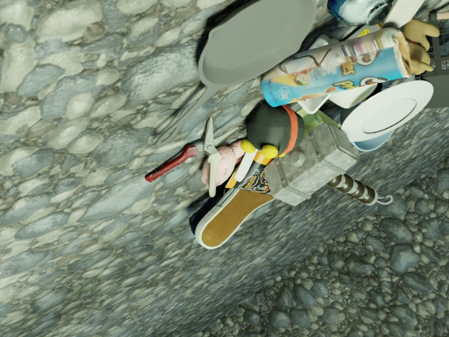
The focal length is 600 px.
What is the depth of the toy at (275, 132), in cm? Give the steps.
Edge pixels: (246, 129), (304, 129)
Actual size: about 10.7 cm
Size in the image = 304 - 246 = 58 px
Depth = focal length * actual size / size in the image = 600 * 10.7 / 58 = 110.7 cm
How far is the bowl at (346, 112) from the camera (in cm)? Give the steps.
Edge pixels: (339, 115), (383, 87)
Actual size: about 11.8 cm
Size in the image = sqrt((383 - 339)^2 + (115 - 87)^2) = 52 px
Depth = focal length * actual size / size in the image = 600 * 11.8 / 52 = 136.2 cm
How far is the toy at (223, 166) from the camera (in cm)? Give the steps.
Edge pixels: (245, 139), (202, 183)
Actual size: about 11.7 cm
Size in the image = sqrt((245 - 202)^2 + (183 - 139)^2) = 62 px
Depth = focal length * actual size / size in the image = 600 * 11.7 / 62 = 113.2 cm
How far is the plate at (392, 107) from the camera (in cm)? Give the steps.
Edge pixels: (345, 134), (432, 85)
Actual size: about 20.2 cm
Size in the image = sqrt((432 - 345)^2 + (134 - 85)^2) = 100 px
Depth = focal length * actual size / size in the image = 600 * 20.2 / 100 = 121.2 cm
